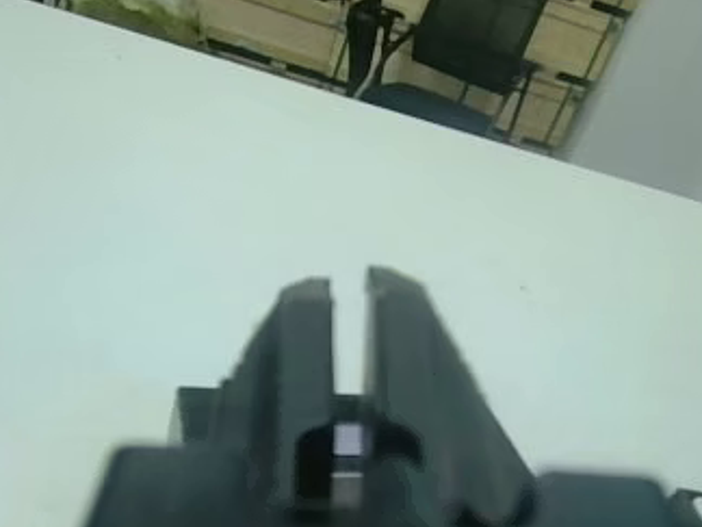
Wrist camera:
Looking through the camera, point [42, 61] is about 53cm away.
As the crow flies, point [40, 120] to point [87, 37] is 25cm.
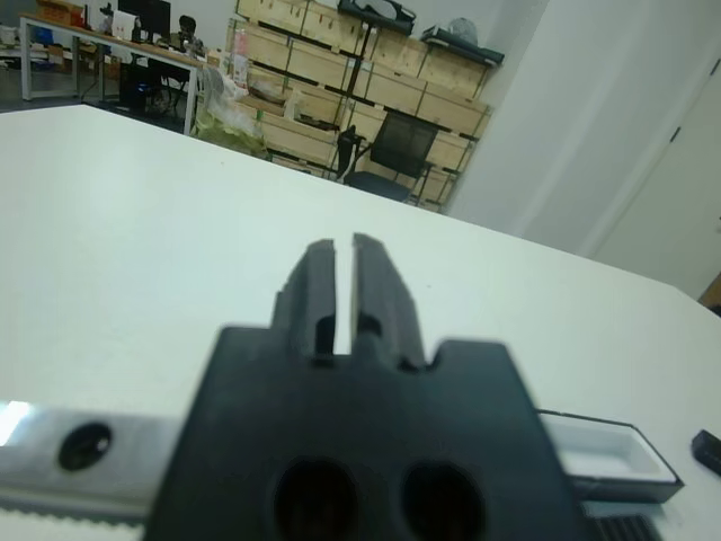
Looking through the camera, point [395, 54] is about 268cm away.
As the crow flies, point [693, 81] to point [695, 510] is 325cm.
